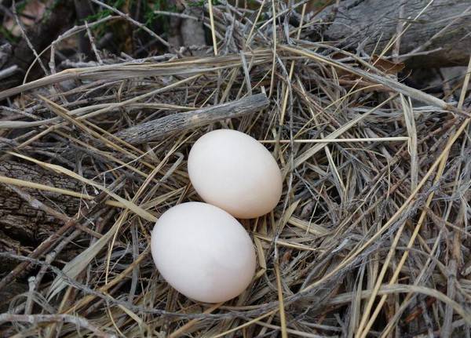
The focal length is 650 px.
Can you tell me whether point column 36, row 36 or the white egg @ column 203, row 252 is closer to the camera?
The white egg @ column 203, row 252
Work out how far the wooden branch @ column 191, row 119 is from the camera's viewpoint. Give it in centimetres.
37.7 centimetres
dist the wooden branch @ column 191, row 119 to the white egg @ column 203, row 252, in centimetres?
8.5 centimetres
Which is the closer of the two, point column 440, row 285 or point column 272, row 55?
Point column 440, row 285
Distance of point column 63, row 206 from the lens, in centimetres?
36.9 centimetres
